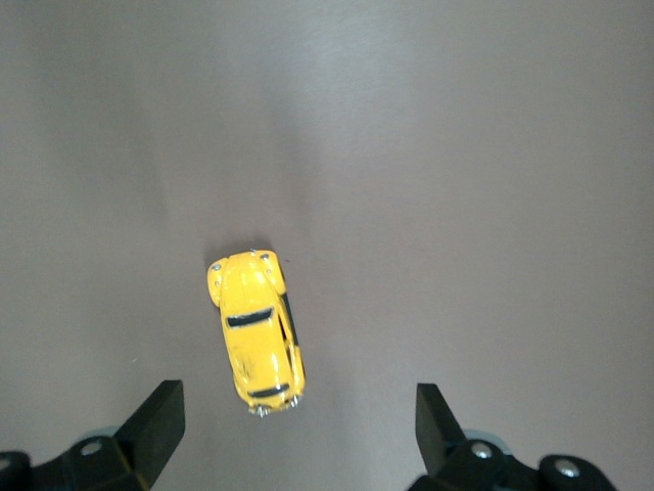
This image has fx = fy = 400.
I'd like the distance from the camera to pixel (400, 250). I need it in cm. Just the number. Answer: 27.5
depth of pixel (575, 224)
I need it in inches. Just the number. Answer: 11.2
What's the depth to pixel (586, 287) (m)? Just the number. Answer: 0.290
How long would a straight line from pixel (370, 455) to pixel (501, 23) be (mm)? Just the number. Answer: 317
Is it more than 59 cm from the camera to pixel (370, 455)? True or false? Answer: false
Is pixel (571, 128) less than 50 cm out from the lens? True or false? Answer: true
